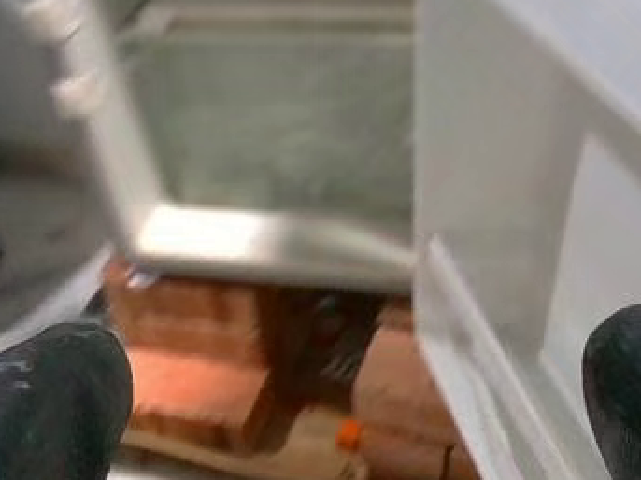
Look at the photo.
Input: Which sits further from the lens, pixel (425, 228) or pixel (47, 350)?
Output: Pixel (425, 228)
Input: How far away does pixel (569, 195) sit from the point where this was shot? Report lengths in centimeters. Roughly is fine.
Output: Roughly 44 centimeters
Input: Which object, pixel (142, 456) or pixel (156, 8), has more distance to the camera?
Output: Pixel (142, 456)
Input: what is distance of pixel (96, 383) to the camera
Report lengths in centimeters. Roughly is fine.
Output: Roughly 9 centimeters
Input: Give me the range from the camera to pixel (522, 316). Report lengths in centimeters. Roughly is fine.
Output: Roughly 51 centimeters
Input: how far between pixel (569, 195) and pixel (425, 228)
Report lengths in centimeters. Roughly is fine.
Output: Roughly 16 centimeters
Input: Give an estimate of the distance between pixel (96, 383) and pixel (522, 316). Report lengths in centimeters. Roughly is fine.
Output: Roughly 46 centimeters
